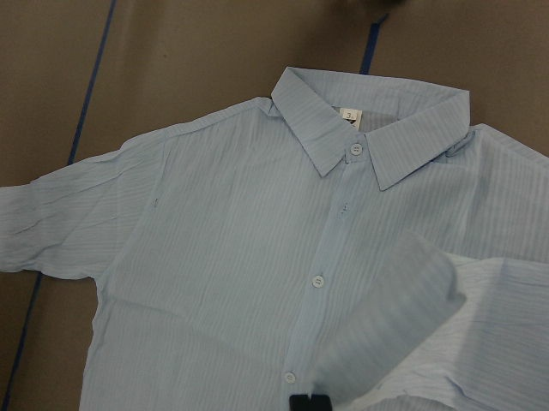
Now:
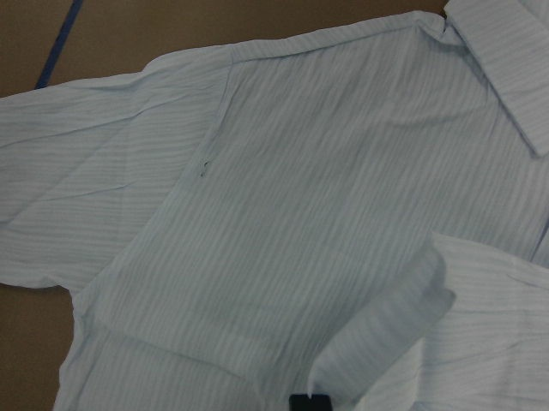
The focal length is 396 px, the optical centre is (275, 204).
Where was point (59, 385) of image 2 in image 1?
[94, 330]
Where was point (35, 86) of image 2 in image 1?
[67, 163]
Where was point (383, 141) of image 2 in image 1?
[244, 177]
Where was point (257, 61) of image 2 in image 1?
[178, 136]
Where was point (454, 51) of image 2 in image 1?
[278, 119]
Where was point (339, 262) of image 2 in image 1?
[225, 248]
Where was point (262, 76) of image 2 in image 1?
[181, 145]
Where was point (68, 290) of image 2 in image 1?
[93, 278]
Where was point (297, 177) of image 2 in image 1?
[202, 202]
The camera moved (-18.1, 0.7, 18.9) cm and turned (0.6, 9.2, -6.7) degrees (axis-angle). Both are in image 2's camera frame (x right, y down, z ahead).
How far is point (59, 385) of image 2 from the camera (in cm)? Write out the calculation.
Match in image 1: (94, 330)
Lens distortion: small
Without the rotation = (94, 330) rotated by (-0.6, -9.2, 6.7) degrees = (-6, 319)
Parallax in y = 319 - 385 = -66 px
Pixels from centre = 319 - 204 = 115 px
Depth = (focal length × move down - pixels from centre × move ahead) / parallax = (396 × 0.7 - 115 × 18.9) / (-66) = (277.2 - 2173.5) / (-66) = -1896.3 / (-66) = 28.7 cm
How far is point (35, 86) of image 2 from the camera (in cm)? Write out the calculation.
Match in image 1: (67, 163)
Lens distortion: small
Without the rotation = (67, 163) rotated by (-0.6, -9.2, 6.7) degrees = (-15, 133)
Parallax in x = -15 - 35 = -50 px
Pixels from centre = -15 - 275 = -290 px
Depth = (focal length × move right - pixels from centre × move ahead) / parallax = (396 × (-18.1) - (-290) × 18.9) / (-50) = (-7167.6 - (-5481)) / (-50) = -1686.6 / (-50) = 33.7 cm
